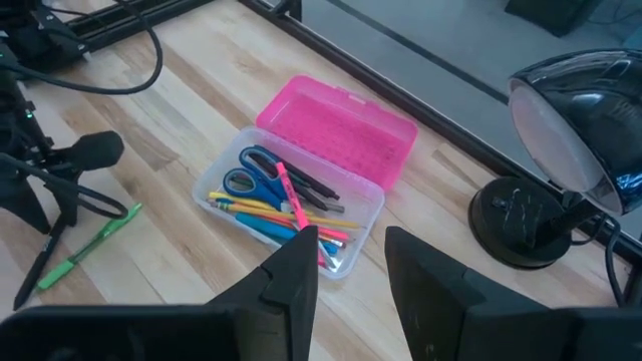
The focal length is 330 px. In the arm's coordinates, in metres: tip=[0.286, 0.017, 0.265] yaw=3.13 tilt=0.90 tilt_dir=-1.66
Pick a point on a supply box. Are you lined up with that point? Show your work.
Supply box: pixel (292, 215)
Going straight down, the gripper lands at: (307, 332)
Gap right in the image: about -0.023 m
Gap up in the image: about 0.133 m
Image right, in the arm's axes = (cos(yaw), sin(yaw)) = (cos(3.13), sin(3.13)) = (-1.000, 0.012)
Image up, in the arm's axes = (-sin(yaw), cos(yaw)) = (-0.012, -1.000)
Move = gap right * image right + gap up * image up = -0.023 * (-1.000, 0.012) + 0.133 * (-0.012, -1.000) = (0.021, -0.133) m
Target = tip + move = (0.286, 0.017) + (0.021, -0.133) = (0.307, -0.116) m
Length of the move = sqrt(0.021^2 + (-0.133)^2) = 0.135 m
Lined up (within 0.02 m)? 0.135 >= 0.02, so no
